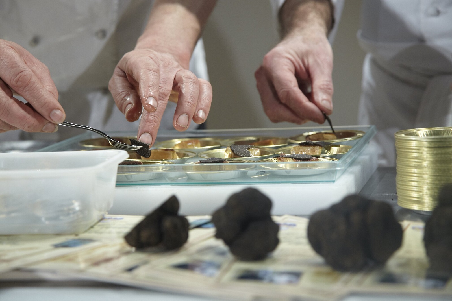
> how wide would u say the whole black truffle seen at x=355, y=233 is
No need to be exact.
7cm
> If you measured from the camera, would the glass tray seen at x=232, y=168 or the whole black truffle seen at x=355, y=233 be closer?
the whole black truffle
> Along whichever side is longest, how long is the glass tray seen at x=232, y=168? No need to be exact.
32cm
